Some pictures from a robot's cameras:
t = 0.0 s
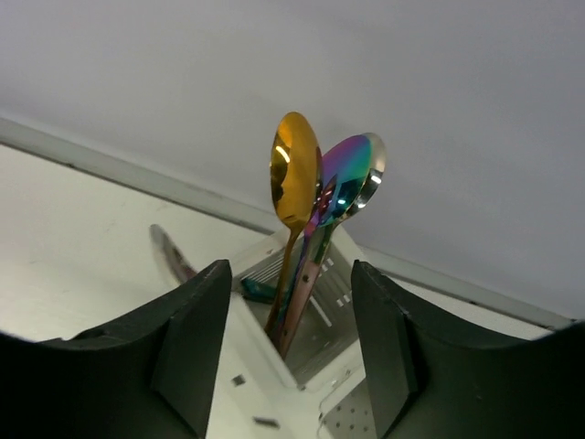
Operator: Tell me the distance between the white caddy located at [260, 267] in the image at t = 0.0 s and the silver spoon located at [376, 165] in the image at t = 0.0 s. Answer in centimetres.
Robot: 9.8 centimetres
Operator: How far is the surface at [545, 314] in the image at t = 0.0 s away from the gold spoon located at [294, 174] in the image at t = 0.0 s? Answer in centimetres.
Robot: 43.2 centimetres
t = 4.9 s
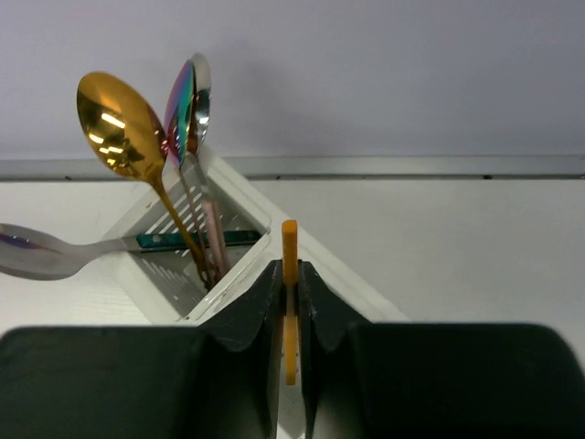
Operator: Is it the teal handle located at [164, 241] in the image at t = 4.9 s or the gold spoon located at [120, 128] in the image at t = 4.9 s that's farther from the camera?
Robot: the teal handle
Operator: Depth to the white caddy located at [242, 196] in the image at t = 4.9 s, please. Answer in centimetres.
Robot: 23.8 centimetres
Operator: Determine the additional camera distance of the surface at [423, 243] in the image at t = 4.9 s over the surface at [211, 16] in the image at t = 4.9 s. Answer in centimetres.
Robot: 10.3 centimetres
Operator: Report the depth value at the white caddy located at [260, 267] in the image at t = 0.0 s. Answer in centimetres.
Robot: 23.1 centimetres
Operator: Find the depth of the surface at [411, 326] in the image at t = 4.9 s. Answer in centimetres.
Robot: 3.4 centimetres
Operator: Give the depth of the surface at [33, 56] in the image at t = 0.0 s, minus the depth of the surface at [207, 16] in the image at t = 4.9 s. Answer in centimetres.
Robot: 5.4 centimetres
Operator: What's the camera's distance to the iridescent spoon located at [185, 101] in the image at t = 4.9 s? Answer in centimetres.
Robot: 22.0 centimetres
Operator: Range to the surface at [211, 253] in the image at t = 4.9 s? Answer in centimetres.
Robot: 27.7 centimetres
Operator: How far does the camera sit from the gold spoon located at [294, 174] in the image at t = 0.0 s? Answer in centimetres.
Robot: 20.8 centimetres
